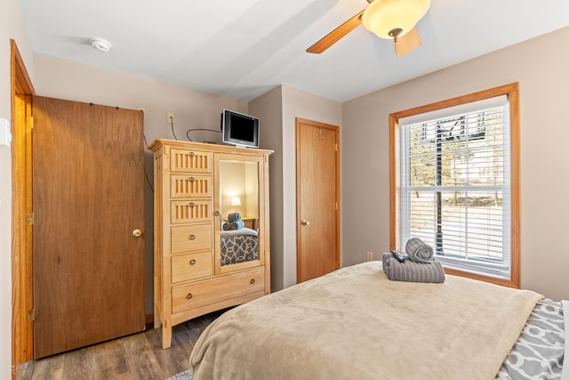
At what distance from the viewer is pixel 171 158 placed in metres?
2.25

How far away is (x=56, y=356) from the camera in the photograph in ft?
7.01

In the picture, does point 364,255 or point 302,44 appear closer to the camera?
point 302,44

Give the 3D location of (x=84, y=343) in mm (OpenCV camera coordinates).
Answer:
(-1665, 1276, 2234)

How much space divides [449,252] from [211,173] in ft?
8.07

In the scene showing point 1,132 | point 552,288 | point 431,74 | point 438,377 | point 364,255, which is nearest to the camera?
point 438,377

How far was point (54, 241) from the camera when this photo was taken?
2154mm

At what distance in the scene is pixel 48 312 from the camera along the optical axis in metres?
2.12

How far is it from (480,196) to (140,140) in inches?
126

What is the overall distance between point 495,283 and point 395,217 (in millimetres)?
1022

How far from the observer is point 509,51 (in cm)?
222

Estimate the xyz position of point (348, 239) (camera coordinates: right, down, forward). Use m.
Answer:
(0.82, 0.64, 3.45)

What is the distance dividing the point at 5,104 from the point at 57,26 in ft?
2.96

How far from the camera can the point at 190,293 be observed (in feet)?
7.62

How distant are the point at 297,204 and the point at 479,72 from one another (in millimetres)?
2105

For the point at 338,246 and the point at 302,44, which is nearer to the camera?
the point at 302,44

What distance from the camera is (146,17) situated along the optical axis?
182cm

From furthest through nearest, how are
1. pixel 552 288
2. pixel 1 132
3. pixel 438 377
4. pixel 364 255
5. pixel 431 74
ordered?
pixel 364 255 → pixel 431 74 → pixel 552 288 → pixel 1 132 → pixel 438 377

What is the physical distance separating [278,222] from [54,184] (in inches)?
79.0

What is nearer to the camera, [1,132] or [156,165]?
[1,132]

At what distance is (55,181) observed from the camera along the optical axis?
216cm

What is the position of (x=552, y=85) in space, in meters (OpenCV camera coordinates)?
(2.04, -0.79, 2.04)

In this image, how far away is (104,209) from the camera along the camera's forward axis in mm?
2342
